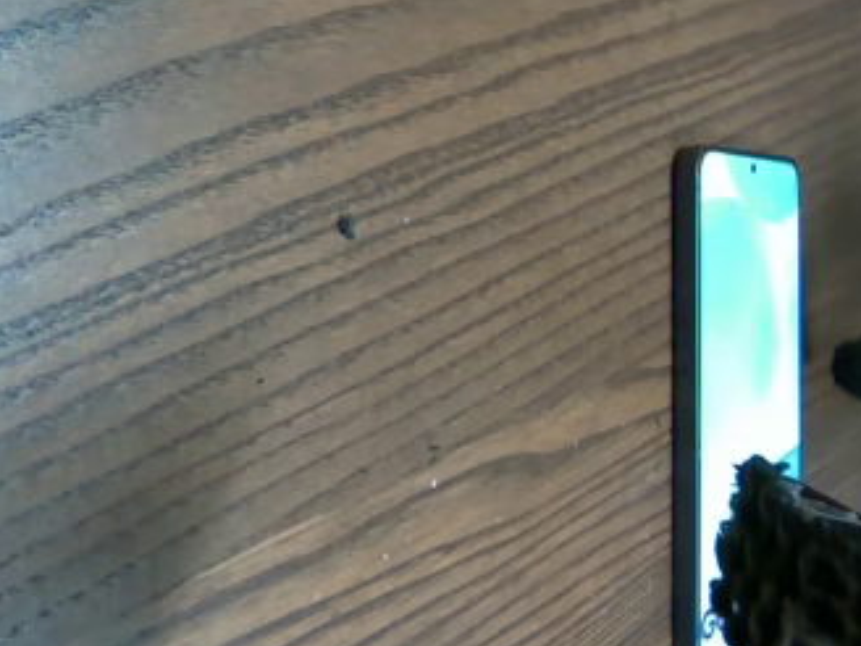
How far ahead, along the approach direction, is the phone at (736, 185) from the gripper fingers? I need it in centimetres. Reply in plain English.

The approach depth from the fingertips to the phone at (736, 185) is about 17.5 centimetres.

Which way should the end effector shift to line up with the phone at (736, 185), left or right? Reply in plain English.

To bring the tool in line with the phone at (736, 185), nudge it right.

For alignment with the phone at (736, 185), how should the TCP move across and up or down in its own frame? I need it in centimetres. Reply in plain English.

In the gripper frame, pointing the fingers straight at the phone at (736, 185) calls for a shift of 12.8 centimetres to the right and 3.9 centimetres down.

